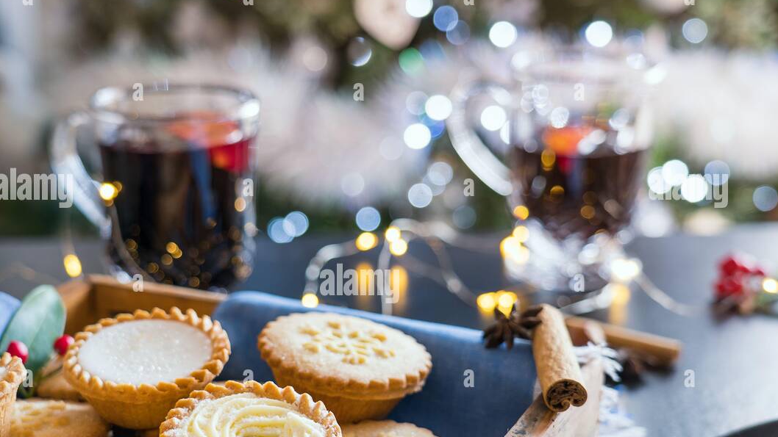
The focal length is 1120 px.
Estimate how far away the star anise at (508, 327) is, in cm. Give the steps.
Edge pixels: (483, 330), (535, 330)
Real size ≈ 2.0 cm
Size in the image = 535 − 483 = 52 px
Distance = focal length × real size / size in the image = 1120 × 2.0 / 52 = 43.1 cm
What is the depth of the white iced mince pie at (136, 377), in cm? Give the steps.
Edge pixels: (63, 360), (228, 360)
Real size ≈ 6.2 cm
Size in the image = 228 − 63 = 165 px
Distance = focal length × real size / size in the image = 1120 × 6.2 / 165 = 42.1 cm
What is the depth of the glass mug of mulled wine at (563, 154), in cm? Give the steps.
Edge pixels: (549, 45), (549, 292)
Real size ≈ 13.1 cm
Size in the image = 292 − 45 = 247 px
Distance = focal length × real size / size in the image = 1120 × 13.1 / 247 = 59.4 cm
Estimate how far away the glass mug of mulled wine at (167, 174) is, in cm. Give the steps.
Edge pixels: (51, 166), (253, 166)
Real size ≈ 9.8 cm
Size in the image = 253 − 51 = 202 px
Distance = focal length × real size / size in the image = 1120 × 9.8 / 202 = 54.3 cm
